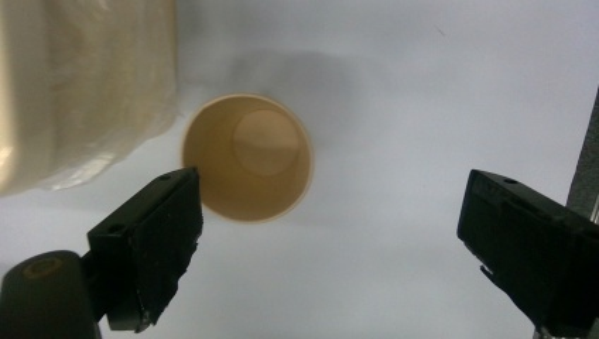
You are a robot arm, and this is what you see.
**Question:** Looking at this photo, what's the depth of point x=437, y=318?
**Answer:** about 27.6 cm

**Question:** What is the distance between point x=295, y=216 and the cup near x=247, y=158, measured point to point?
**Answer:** about 6.3 cm

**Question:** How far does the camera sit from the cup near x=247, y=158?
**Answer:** about 24.7 cm

